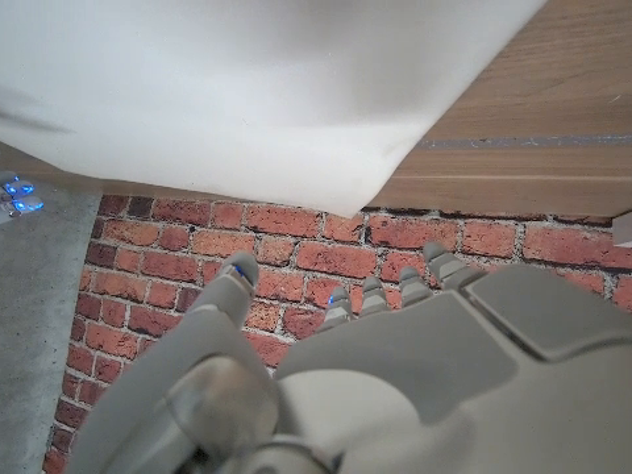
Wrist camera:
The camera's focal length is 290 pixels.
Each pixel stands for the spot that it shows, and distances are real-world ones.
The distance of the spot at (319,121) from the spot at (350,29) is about 0.105 meters.
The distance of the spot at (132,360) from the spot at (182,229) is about 0.341 meters.
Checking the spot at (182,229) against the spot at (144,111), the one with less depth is the spot at (144,111).
